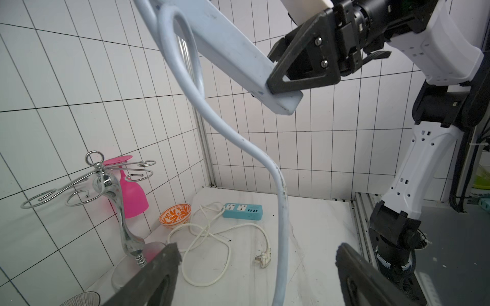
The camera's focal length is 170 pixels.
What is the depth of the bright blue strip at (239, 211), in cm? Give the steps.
Actual span: about 14.4 cm
Opposite edges: (224, 210), (262, 213)
Apparent span = sqrt((262 - 224)^2 + (213 - 210)^2) = 38 px
Depth = focal length * actual span / apparent span = 170 * 14.4 / 38 = 64.4 cm
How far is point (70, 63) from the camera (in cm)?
43.4
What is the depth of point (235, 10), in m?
0.621
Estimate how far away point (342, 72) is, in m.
0.199
